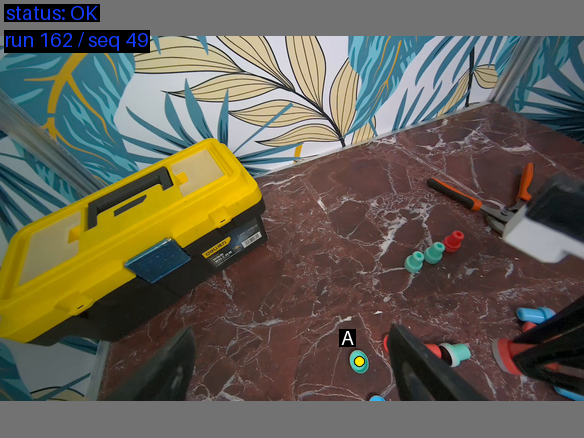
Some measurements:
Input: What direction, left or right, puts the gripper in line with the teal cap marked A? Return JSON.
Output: {"answer": "right"}
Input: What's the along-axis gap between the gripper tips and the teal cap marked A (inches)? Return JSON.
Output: {"answer_in": 4.7}
